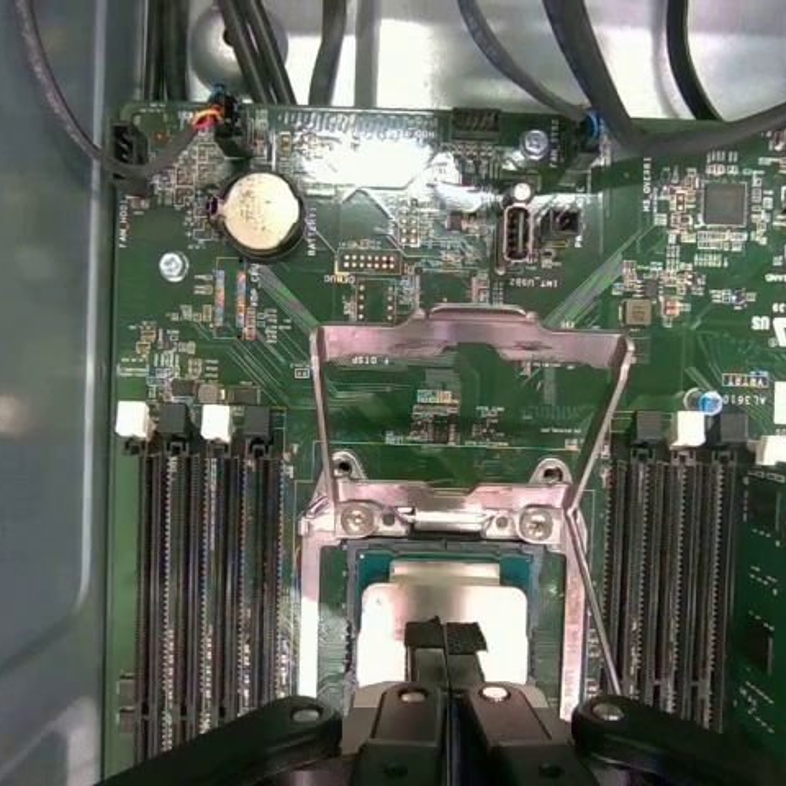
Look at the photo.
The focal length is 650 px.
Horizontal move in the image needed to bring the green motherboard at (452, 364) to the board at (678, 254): right.
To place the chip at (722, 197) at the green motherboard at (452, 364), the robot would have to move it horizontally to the left in the image.
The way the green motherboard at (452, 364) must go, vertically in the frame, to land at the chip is up.
